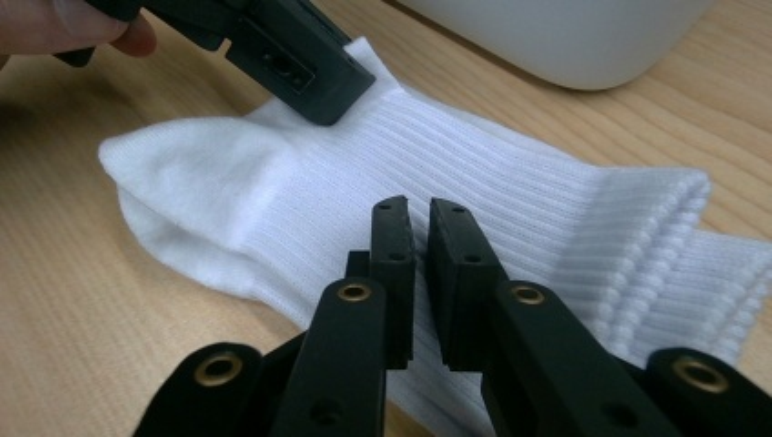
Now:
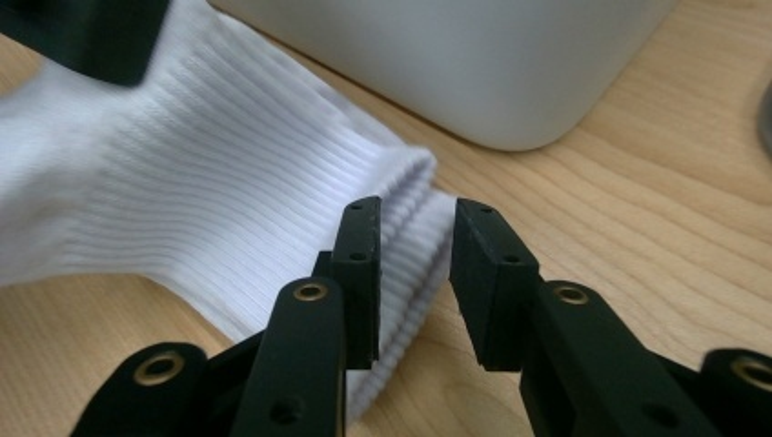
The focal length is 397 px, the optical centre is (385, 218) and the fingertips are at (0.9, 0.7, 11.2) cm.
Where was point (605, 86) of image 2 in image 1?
[676, 38]
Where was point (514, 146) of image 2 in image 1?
[580, 86]
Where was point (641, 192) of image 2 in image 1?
[713, 141]
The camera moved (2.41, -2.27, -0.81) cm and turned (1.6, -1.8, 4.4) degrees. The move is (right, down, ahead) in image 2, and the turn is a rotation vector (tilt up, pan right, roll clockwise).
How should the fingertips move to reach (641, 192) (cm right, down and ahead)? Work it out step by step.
Same point in image 1: (713, 141)
Lens distortion: small
Without the rotation = (713, 141) rotated by (-1.6, 1.8, -4.4) degrees = (726, 125)
Disparity in x = 726 − 641 = 85 px
Pixels from centre = 726 − 385 = 341 px
Depth = (focal length × move right − pixels from centre × move ahead) ÷ disparity = (397 × 2.41 − 341 × (-0.81)) ÷ 85 = (956.77 − (-276.21)) ÷ 85 = 1232.98 ÷ 85 = 14.5 cm
Right of the camera ≈ 9.5 cm
Down from the camera ≈ -1.0 cm
From the fingertips = (right, down, depth) − fingertips = (9.5, -1.0, 14.5) − (0.9, 0.7, 11.2) = (8.6, -1.7, 3.3) cm
Between the fingers? no
